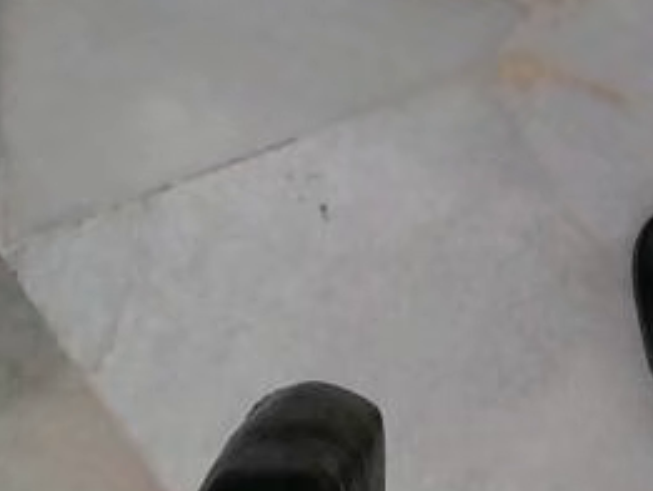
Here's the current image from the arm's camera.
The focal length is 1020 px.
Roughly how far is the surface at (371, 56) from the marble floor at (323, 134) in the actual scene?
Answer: 55 mm
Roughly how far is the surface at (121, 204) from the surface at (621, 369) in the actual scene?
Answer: 328 mm
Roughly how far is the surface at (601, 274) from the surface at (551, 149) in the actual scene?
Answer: 81 mm
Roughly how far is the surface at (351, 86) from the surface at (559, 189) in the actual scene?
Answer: 140 mm
